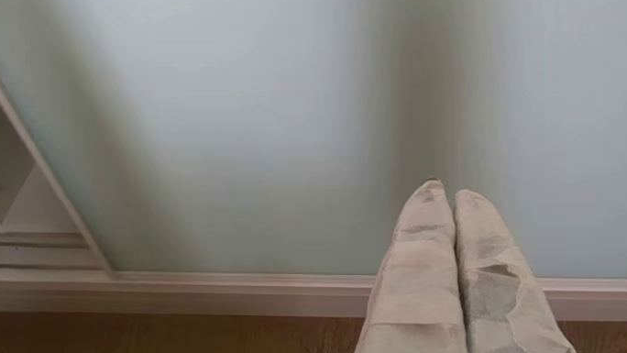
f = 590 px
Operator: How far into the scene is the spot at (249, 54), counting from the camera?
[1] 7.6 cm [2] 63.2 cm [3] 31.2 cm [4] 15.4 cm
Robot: [2] 63.2 cm
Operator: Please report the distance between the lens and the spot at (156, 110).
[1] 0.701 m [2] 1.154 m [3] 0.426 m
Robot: [1] 0.701 m
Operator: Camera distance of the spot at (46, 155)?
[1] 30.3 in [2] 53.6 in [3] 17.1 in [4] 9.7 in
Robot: [1] 30.3 in
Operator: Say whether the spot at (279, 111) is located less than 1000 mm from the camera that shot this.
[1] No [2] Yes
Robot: [2] Yes
